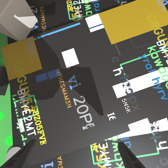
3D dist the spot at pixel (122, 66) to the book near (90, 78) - 4.4 cm
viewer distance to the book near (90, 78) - 15.0 cm
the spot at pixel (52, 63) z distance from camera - 15.7 cm
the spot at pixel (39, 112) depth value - 14.6 cm
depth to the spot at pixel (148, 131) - 15.3 cm
